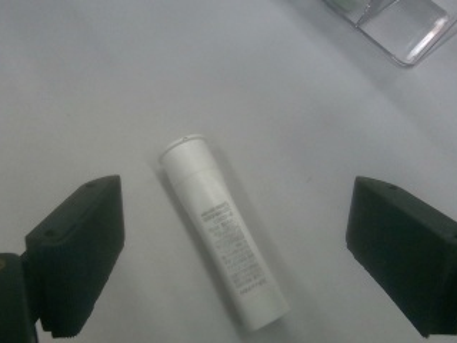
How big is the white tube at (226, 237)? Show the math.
True size: about 8.7 cm
Opposite edges: (177, 140), (269, 322)
Size in pixels = sqrt((269 - 177)^2 + (322 - 140)^2) = 204 px
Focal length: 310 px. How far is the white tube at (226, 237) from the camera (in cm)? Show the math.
Distance = focal length * true size / size in pixels = 310 * 8.7 / 204 = 13.2 cm
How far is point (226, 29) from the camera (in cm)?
20.1
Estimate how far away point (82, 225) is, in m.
0.072
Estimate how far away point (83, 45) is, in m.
0.196
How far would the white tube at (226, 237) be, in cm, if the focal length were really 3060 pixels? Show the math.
Distance = focal length * true size / size in pixels = 3060 * 8.7 / 204 = 130.5 cm
